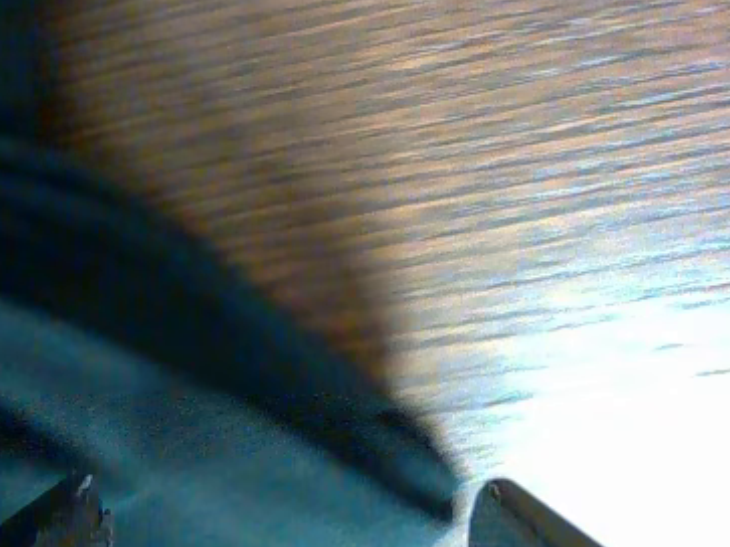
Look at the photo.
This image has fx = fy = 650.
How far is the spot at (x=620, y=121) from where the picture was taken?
The depth of the spot at (x=620, y=121) is 4.3 in.

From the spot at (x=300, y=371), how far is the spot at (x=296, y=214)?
distance from the spot at (x=300, y=371) to the spot at (x=296, y=214) is roughly 1.1 in

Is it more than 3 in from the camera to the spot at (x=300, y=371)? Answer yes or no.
yes

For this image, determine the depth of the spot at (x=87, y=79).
In camera coordinates, the spot at (x=87, y=79) has a depth of 4.2 in.

